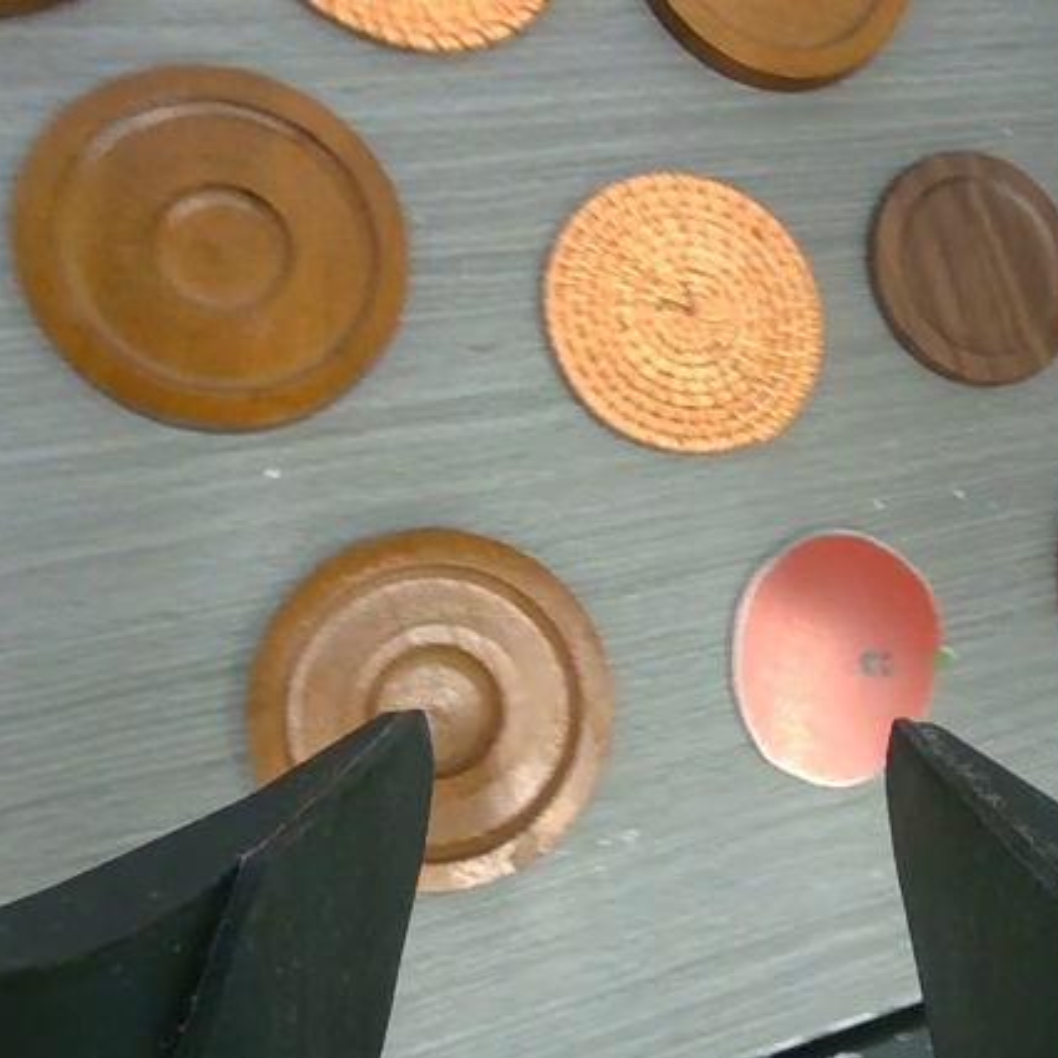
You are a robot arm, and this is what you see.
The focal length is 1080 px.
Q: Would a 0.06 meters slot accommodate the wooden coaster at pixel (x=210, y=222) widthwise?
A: no
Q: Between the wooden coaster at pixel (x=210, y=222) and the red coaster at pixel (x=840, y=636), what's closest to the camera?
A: the wooden coaster
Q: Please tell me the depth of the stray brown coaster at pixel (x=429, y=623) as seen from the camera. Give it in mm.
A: 327 millimeters
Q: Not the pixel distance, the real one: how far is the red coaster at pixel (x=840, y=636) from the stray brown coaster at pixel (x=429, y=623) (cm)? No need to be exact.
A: 14 centimeters
